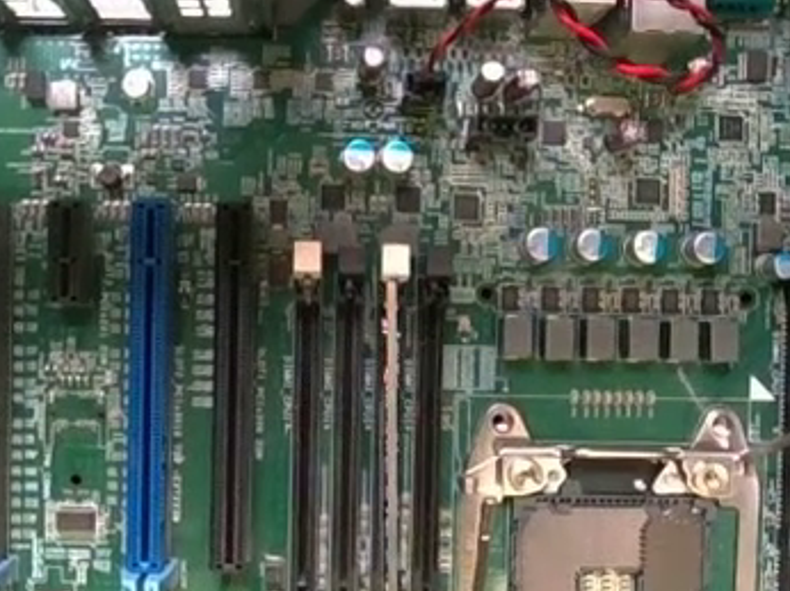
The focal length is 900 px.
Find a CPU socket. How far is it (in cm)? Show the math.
Pixel: (599, 589)
Endpoints: (452, 572), (756, 581)
Size in pixels = √((756 − 452)² + (581 − 572)²) = 304 px
Real size ≈ 7.8 cm
Distance = focal length × real size ÷ size in pixels = 900 × 7.8 ÷ 304 = 23.1 cm
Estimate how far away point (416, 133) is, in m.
0.227
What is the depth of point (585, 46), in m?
0.226
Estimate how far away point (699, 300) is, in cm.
22.8
